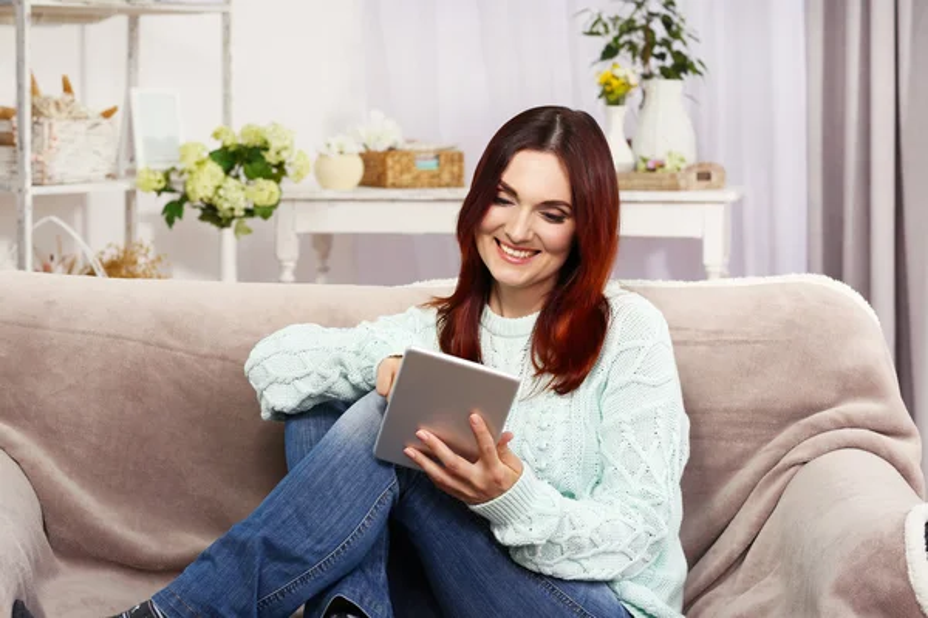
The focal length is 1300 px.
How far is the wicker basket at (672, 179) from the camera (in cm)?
345.7
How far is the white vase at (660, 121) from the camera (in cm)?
360.0
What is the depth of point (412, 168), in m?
3.688
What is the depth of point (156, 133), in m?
3.693
